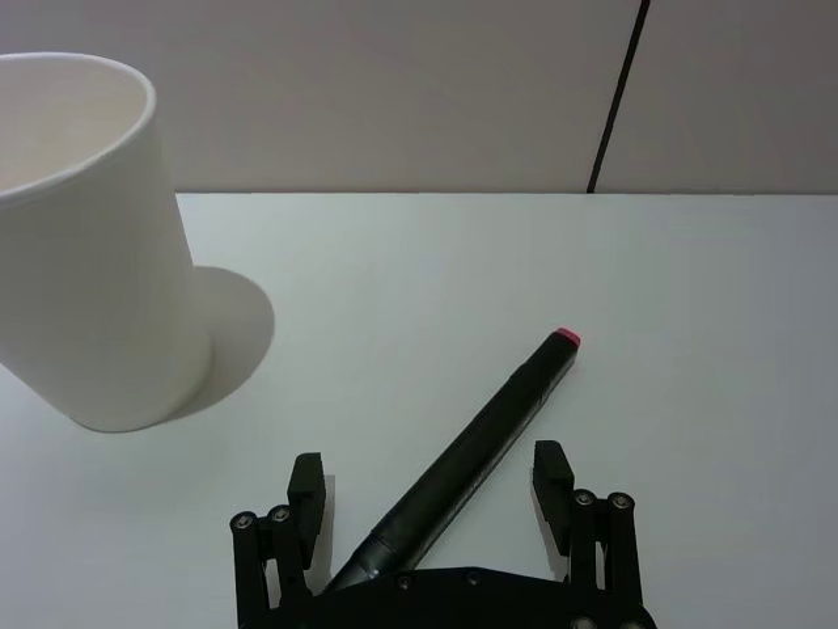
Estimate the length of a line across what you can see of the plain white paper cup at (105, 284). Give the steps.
True span ≈ 13.7 cm
Edge pixels: (105, 59), (105, 430)
Span in the image = 430 − 59 = 371 px
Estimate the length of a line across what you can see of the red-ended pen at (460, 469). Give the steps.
True span ≈ 1.7 cm
Edge pixels: (442, 454), (478, 484)
Span in the image = √((478 − 442)² + (484 − 454)²) = 47 px
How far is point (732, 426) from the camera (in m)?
0.22
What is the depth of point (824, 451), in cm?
21.0
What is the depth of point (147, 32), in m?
0.25
